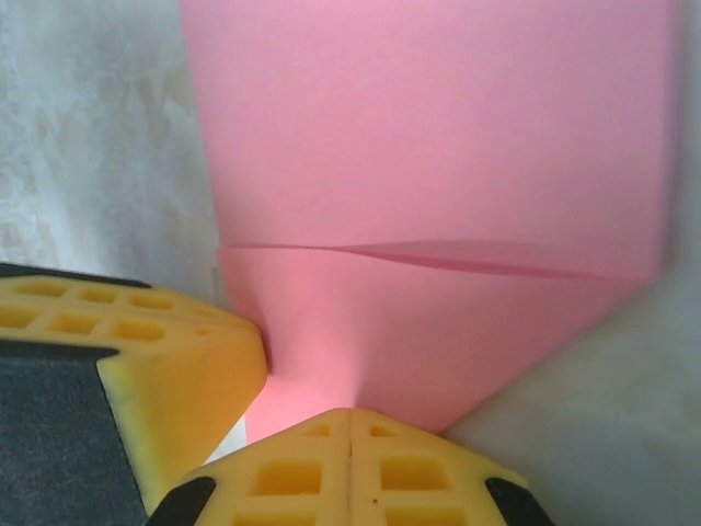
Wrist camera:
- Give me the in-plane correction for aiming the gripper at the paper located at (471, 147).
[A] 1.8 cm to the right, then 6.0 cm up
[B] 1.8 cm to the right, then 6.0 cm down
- [A] 1.8 cm to the right, then 6.0 cm up
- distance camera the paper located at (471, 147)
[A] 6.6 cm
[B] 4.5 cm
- [A] 6.6 cm
